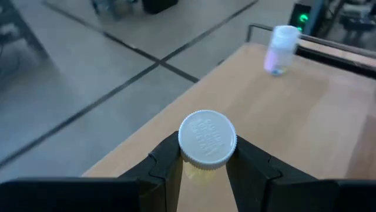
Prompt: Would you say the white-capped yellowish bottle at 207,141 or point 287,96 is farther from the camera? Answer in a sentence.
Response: Point 287,96 is further.

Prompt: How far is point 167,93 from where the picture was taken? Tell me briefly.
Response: 67.3 inches or so.

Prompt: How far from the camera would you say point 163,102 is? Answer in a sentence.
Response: It's about 64.4 inches away.

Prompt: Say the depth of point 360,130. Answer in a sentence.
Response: I'd say 8.1 inches.

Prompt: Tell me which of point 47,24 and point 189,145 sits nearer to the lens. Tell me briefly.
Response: point 189,145

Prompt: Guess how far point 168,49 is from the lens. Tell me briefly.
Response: Depth: 88.8 inches.

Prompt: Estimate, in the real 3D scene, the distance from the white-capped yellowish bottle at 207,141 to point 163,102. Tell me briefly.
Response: Approximately 61.8 inches.

